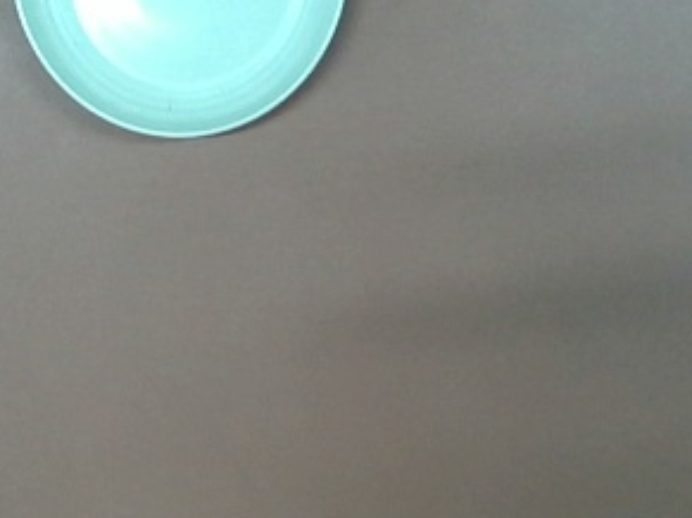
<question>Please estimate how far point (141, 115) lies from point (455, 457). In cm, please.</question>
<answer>31.3 centimetres.</answer>
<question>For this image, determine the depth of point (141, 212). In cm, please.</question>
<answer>58.7 centimetres.</answer>
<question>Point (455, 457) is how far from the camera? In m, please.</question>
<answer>0.645 metres.</answer>
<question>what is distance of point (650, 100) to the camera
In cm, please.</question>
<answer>61.6 centimetres.</answer>
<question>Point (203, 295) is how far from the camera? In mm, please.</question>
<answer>602 millimetres.</answer>
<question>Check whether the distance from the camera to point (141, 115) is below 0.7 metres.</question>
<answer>Yes.</answer>
